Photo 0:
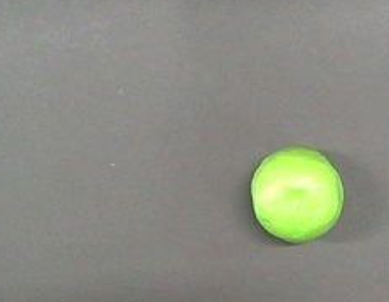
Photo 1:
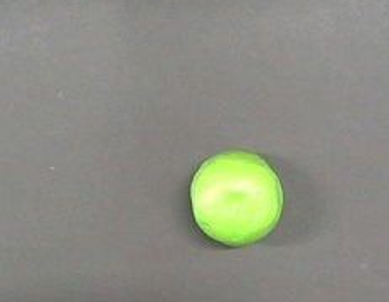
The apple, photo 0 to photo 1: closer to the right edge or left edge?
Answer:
left edge
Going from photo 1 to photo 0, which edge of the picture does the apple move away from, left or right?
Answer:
left
